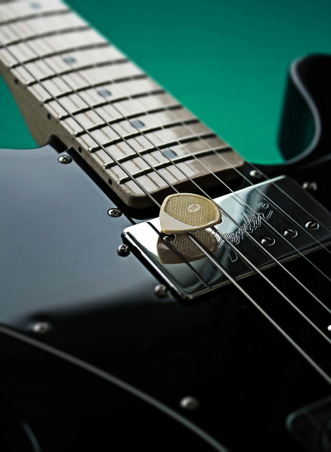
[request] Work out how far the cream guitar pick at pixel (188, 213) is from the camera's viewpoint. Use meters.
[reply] 0.329
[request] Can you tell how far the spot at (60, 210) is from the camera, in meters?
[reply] 0.335
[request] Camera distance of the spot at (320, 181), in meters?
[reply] 0.386
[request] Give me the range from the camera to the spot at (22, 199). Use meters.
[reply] 0.338
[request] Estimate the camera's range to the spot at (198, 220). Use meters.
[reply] 0.327
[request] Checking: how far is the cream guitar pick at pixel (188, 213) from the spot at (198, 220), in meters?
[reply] 0.006
